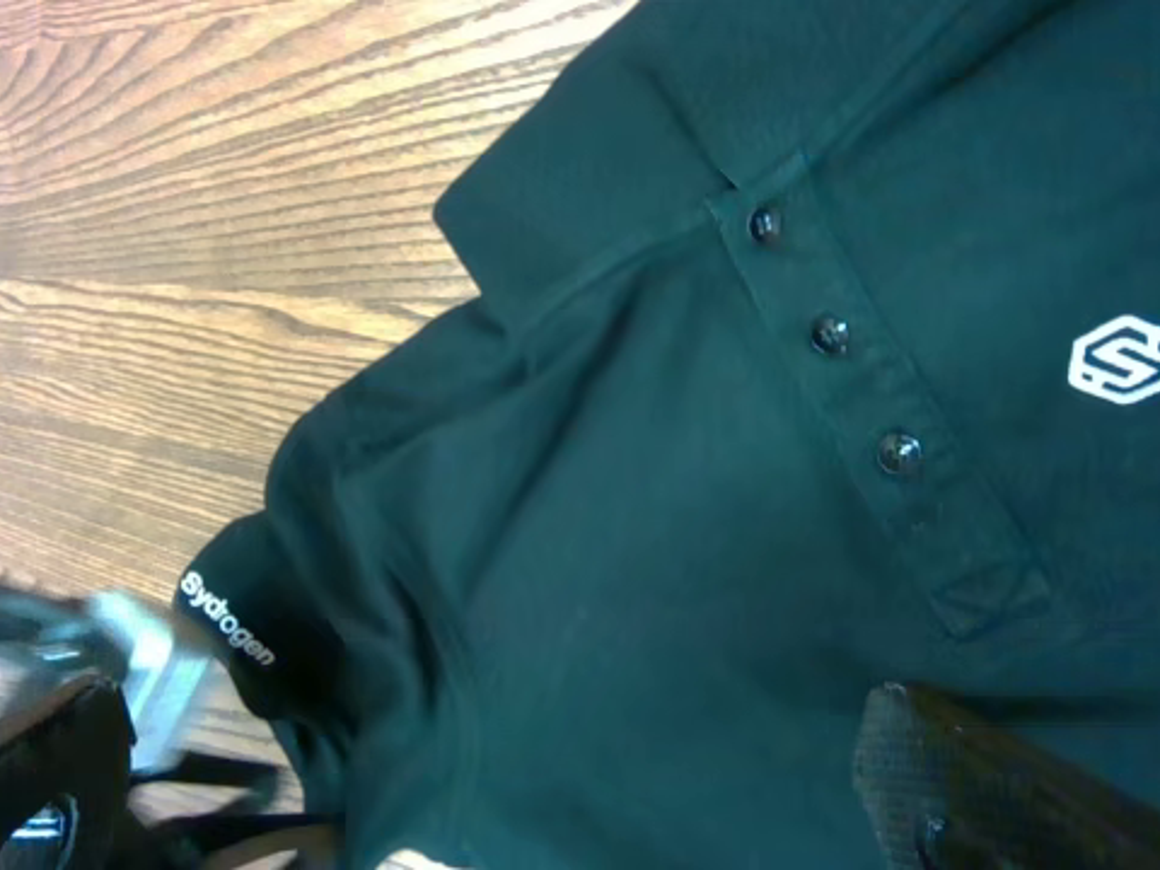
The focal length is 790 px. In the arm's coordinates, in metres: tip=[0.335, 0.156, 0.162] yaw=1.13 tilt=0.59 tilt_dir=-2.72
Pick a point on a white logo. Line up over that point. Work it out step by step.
White logo: pixel (1124, 361)
Spot straight below the gripper: (727, 529)
Gap right in the image ~ 0.090 m
Gap up in the image ~ 0.047 m
Image right, in the arm's axes = (cos(yaw), sin(yaw)) = (cos(1.13), sin(1.13)) = (0.427, 0.904)
Image up, in the arm's axes = (-sin(yaw), cos(yaw)) = (-0.904, 0.427)
Move = gap right * image right + gap up * image up = 0.090 * (0.427, 0.904) + 0.047 * (-0.904, 0.427) = (-0.004, 0.101) m
Target = tip + move = (0.335, 0.156) + (-0.004, 0.101) = (0.331, 0.257) m
Distance to move = sqrt((-0.004)**2 + 0.101**2) = 0.101 m
Already lined up (within 0.02 m)? 0.101 >= 0.02, so no
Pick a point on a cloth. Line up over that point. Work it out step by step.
Cloth: pixel (820, 443)
Spot straight below the gripper: (727, 529)
Gap right in the image ~ 0.024 m
Gap up in the image ~ 0.025 m
Image right, in the arm's axes = (cos(yaw), sin(yaw)) = (cos(1.13), sin(1.13)) = (0.427, 0.904)
Image up, in the arm's axes = (-sin(yaw), cos(yaw)) = (-0.904, 0.427)
Move = gap right * image right + gap up * image up = 0.024 * (0.427, 0.904) + 0.025 * (-0.904, 0.427) = (-0.012, 0.032) m
Target = tip + move = (0.335, 0.156) + (-0.012, 0.032) = (0.323, 0.188) m
Distance to move = sqrt((-0.012)**2 + 0.032**2) = 0.034 m
Already lined up (within 0.02 m)? 0.034 >= 0.02, so no
